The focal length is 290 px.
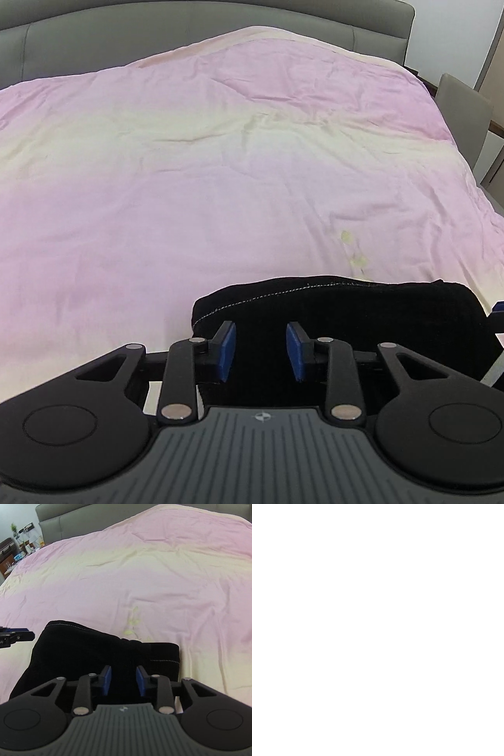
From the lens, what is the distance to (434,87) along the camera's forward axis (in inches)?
39.68

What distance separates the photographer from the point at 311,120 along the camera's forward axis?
1.933 ft

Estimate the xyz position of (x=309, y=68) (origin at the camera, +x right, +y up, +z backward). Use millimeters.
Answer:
(160, 527, -691)

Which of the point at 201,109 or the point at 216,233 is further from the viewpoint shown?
the point at 201,109

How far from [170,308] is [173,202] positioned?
0.476ft

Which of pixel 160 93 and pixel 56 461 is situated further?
pixel 160 93

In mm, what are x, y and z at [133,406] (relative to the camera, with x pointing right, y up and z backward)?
(-29, -37, -59)

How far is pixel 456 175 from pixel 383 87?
15.44 inches

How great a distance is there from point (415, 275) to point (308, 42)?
2.716 ft

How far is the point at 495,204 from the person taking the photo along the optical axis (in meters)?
0.953

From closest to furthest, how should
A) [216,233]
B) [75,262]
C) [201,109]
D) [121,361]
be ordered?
1. [121,361]
2. [75,262]
3. [216,233]
4. [201,109]

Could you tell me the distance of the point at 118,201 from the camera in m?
0.328

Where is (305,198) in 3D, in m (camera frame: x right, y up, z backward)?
(0.074, 0.074, -0.389)

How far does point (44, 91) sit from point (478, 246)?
1014 mm

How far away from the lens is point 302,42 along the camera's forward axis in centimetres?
73.9

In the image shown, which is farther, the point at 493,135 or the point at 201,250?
the point at 493,135

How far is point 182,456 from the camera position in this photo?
0.150 feet

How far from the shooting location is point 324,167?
457 mm

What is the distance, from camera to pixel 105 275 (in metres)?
0.260

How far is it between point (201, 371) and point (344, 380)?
4.9 centimetres

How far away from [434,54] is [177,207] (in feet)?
5.264

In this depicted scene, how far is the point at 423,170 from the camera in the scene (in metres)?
0.542

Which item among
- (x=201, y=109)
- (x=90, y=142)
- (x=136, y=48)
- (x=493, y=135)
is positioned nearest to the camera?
(x=90, y=142)
